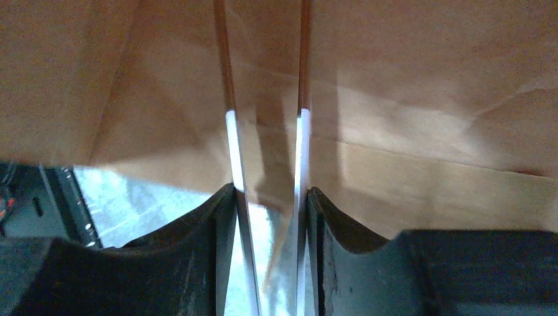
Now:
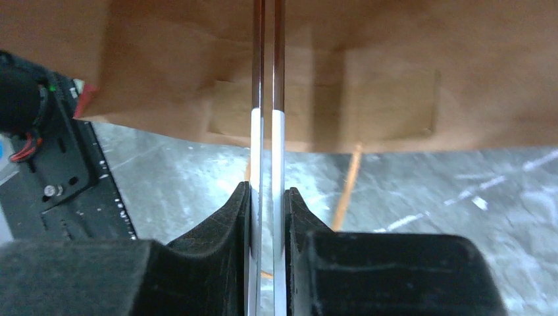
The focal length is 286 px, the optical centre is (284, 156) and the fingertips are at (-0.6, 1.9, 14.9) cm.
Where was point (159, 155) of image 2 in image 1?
[158, 216]
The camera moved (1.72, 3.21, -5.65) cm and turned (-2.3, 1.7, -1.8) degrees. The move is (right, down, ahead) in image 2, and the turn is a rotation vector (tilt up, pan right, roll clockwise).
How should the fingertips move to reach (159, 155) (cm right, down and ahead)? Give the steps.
Match in image 1: (158, 216)
Lens distortion: small
Without the rotation = (158, 216) rotated by (2.3, -1.7, 1.8) degrees = (147, 201)
Shift in y = 201 - 155 = 46 px
Pixels from centre = 201 - 156 = 45 px
Depth = (focal length * move down - pixels from centre * move ahead) / shift = (286 * 3.21 - 45 * (-5.65)) / 46 = (918.06 - (-254.25)) / 46 = 1172.31 / 46 = 25.5 cm
Right of the camera = (x - centre x) * depth / focal length = (159 - 284) * 25.5 / 286 = -11.1 cm
Down from the camera = (y - centre y) * depth / focal length = (155 - 156) * 25.5 / 286 = -0.1 cm
From the fingertips = (right, down, depth) - fingertips = (-11.1, -0.1, 25.5) - (-0.6, 1.9, 14.9) = (-10.5, -2.0, 10.6) cm
If I closed now, would that point be between the fingertips? no
